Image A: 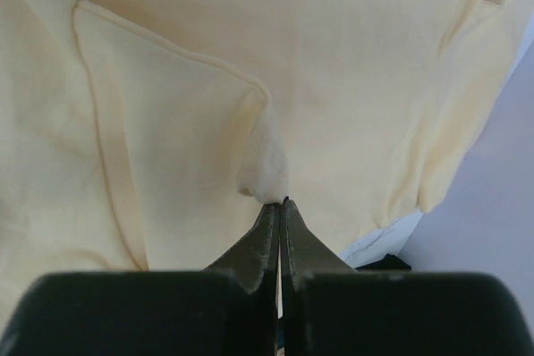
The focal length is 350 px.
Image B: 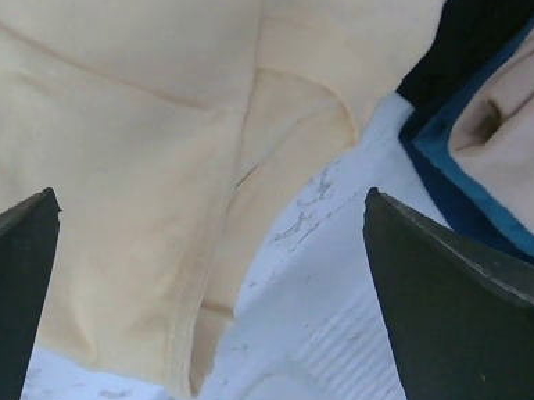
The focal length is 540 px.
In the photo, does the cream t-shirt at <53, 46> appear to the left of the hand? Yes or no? Yes
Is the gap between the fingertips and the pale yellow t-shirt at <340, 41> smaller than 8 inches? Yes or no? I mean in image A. Yes
